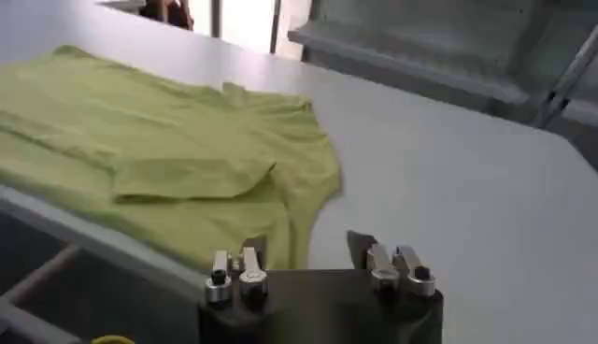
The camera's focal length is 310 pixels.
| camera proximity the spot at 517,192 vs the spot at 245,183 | the spot at 245,183 |
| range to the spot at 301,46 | 65.0 in |
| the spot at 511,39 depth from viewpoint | 50.8 in |
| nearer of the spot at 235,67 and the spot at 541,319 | the spot at 541,319 |
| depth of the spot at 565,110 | 40.4 in |
